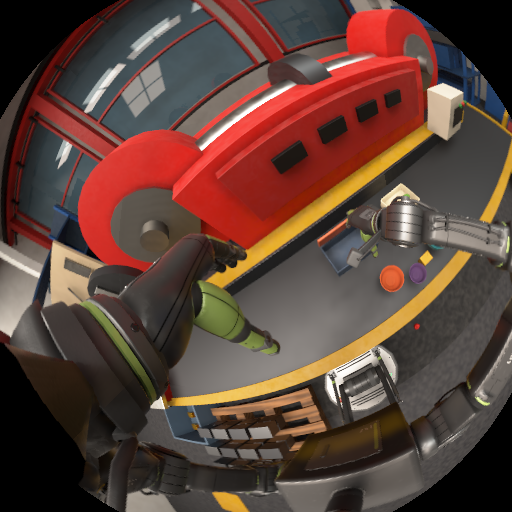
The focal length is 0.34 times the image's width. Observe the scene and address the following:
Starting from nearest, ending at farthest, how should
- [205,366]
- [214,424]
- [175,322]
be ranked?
[175,322]
[205,366]
[214,424]

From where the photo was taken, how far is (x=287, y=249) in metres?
0.730

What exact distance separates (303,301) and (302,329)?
115 millimetres

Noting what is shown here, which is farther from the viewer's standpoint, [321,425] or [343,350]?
[321,425]

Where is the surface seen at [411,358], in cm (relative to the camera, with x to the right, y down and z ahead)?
(117.4, 77.4, 77.9)

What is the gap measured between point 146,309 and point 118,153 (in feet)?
1.959

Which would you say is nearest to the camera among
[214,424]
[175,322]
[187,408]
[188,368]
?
[175,322]

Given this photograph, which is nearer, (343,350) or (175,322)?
(175,322)

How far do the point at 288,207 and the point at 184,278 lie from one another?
65.4 cm

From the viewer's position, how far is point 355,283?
23.19 inches

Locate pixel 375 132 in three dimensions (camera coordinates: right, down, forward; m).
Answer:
(0.465, -0.481, 0.446)

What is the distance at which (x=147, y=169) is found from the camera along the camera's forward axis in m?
0.451

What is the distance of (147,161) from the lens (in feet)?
1.415

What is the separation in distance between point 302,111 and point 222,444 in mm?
2300

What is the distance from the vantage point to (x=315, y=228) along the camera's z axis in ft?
2.250

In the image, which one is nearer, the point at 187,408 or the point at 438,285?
the point at 438,285

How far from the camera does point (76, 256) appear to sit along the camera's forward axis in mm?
875

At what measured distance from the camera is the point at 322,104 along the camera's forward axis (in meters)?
0.346

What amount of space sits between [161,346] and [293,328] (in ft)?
2.226

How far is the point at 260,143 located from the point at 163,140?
1.027ft

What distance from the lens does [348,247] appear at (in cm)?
64.8

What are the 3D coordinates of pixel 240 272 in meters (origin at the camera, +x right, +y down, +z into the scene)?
(-0.070, 0.074, 0.780)

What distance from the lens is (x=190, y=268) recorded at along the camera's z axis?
98 mm
